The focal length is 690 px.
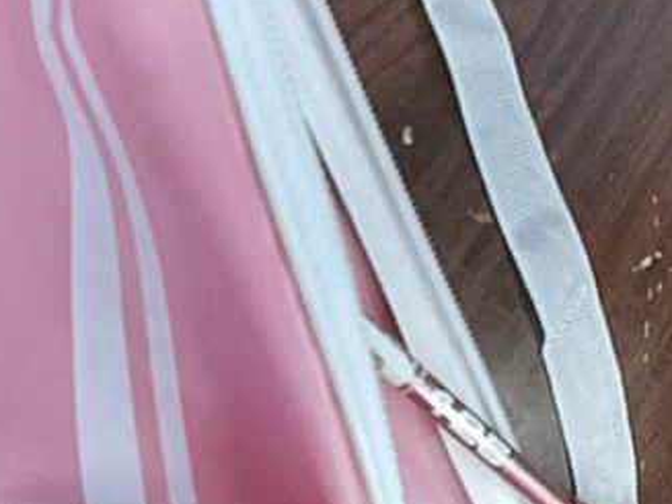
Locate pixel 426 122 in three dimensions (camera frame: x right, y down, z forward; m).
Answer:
(0.020, -0.028, 0.148)

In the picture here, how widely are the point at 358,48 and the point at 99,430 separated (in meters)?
0.094

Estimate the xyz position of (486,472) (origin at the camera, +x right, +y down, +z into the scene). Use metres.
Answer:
(0.033, 0.049, 0.145)

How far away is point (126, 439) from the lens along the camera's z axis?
12.8cm

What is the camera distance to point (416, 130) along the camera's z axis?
14.7 cm

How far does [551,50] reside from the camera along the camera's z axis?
160 millimetres

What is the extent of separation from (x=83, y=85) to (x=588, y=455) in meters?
0.145

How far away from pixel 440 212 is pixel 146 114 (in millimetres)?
65

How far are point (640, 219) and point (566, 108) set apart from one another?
0.119 feet

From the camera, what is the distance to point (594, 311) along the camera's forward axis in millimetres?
164

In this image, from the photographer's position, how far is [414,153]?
14.7 centimetres

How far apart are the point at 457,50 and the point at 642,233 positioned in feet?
0.228

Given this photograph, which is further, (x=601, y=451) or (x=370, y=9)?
(x=601, y=451)

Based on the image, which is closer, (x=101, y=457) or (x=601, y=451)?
(x=101, y=457)

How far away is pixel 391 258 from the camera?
0.142 metres

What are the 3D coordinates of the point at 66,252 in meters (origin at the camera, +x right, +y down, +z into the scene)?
(-0.051, 0.000, 0.125)

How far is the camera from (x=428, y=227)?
14.8cm

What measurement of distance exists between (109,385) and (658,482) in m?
0.146

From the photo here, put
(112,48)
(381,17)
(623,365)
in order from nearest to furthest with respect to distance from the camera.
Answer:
(112,48) → (381,17) → (623,365)

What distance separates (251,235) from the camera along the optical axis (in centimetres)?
13.1

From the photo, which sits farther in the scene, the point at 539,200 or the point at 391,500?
the point at 539,200

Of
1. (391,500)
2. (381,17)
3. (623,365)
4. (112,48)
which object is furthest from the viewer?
(623,365)

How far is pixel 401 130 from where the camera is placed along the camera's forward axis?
0.146 metres
